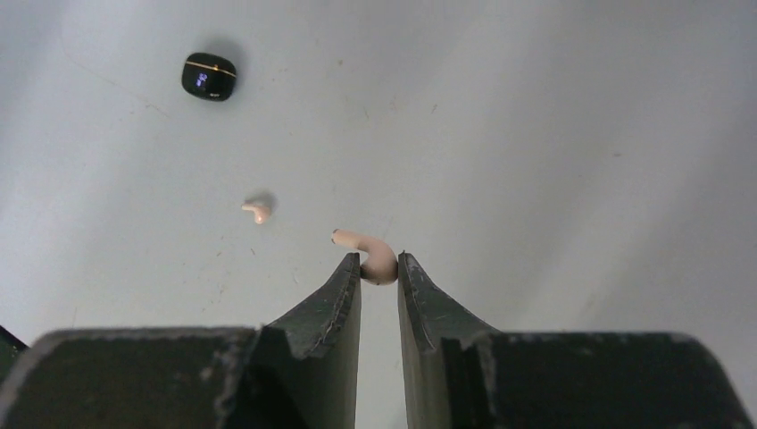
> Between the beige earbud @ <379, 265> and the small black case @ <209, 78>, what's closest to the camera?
beige earbud
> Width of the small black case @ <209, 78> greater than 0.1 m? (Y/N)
N
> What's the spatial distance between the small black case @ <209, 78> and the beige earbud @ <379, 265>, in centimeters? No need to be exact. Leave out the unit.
33
